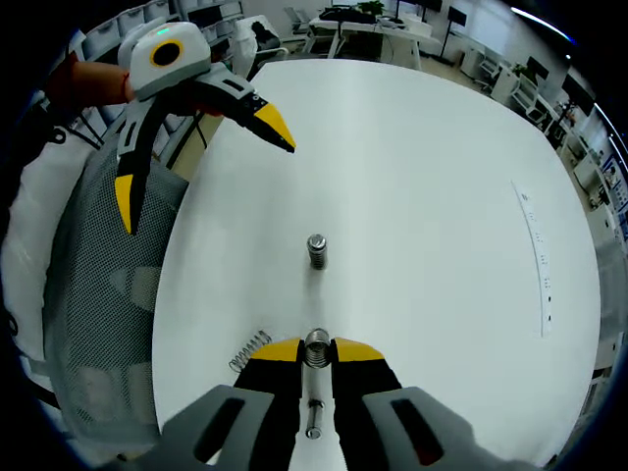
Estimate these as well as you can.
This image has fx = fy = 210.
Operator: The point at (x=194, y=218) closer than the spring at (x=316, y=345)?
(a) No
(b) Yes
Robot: a
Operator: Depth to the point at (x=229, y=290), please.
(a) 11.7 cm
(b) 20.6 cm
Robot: b
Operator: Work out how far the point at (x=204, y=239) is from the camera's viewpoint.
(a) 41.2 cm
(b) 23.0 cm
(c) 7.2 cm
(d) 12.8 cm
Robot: b
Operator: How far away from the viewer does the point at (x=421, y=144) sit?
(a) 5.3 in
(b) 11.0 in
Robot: b
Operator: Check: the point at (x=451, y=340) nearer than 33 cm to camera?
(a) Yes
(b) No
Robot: a
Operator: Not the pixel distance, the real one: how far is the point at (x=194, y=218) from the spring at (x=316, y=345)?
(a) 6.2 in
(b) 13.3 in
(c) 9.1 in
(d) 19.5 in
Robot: c
